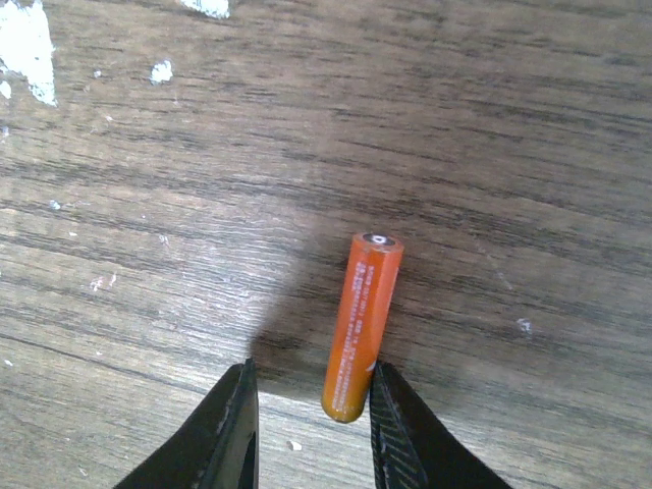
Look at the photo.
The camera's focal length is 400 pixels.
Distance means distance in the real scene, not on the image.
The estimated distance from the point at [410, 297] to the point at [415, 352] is 14 mm.
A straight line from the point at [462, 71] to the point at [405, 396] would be 60 mm long.
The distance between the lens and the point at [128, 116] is 85 mm.
